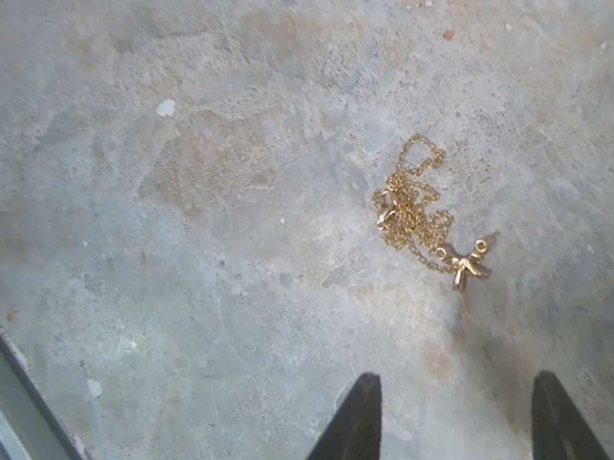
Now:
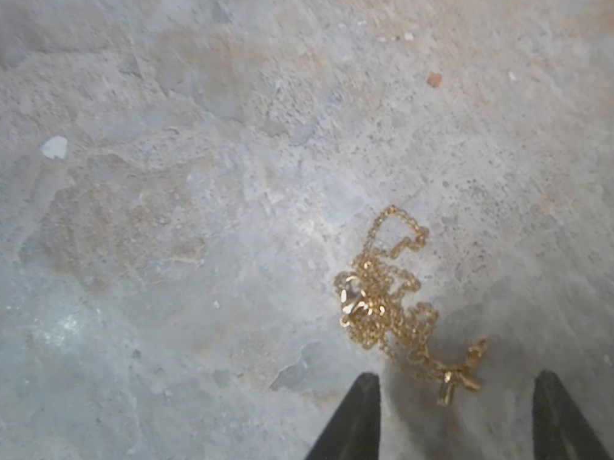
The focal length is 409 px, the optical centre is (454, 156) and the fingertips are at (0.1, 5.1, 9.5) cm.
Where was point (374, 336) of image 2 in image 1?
[403, 238]
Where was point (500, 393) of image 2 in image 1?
[503, 280]
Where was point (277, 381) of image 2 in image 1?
[328, 279]
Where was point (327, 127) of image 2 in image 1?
[367, 77]
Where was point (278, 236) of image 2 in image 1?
[329, 164]
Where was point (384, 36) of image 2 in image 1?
[410, 4]
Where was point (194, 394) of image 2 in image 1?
[264, 293]
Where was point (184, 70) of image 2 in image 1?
[261, 42]
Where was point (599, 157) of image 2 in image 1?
[578, 85]
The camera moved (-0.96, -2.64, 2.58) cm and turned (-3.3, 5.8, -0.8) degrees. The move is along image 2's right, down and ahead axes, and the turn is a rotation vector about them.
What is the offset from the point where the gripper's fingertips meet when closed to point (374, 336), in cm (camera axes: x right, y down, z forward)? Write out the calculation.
In image 1: (403, 238)
Lens distortion: small
Without the rotation = (403, 238) rotated by (3.3, -5.8, 0.8) degrees = (360, 214)
Shift in y = 214 - 336 = -122 px
Pixels from centre = 214 - 156 = 58 px
Depth = (focal length * move down - pixels from centre * move ahead) / shift = (409 * (-2.64) - 58 * 2.58) / (-122) = (-1079.76 - 149.64) / (-122) = -1229.4 / (-122) = 10.1 cm
Right of the camera: about -2.0 cm
Down from the camera: about 4.1 cm
Offset = (right, down, depth) - fingertips = (-2.0, 4.1, 10.1) - (0.1, 5.1, 9.5) = (-2.1, -1.0, 0.6) cm
Between the fingers? maybe
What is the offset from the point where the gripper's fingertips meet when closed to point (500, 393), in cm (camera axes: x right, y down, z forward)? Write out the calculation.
In image 1: (503, 280)
Lens distortion: small
Without the rotation = (503, 280) rotated by (3.3, -5.8, 0.8) degrees = (459, 254)
Shift in y = 254 - 393 = -139 px
Pixels from centre = 254 - 156 = 98 px
Depth = (focal length * move down - pixels from centre * move ahead) / shift = (409 * (-2.64) - 98 * 2.58) / (-139) = (-1079.76 - 252.84) / (-139) = -1332.6 / (-139) = 9.6 cm
Right of the camera: about 1.1 cm
Down from the camera: about 5.2 cm
Offset = (right, down, depth) - fingertips = (1.1, 5.2, 9.6) - (0.1, 5.1, 9.5) = (1.0, 0.1, 0.1) cm
Between the fingers? yes
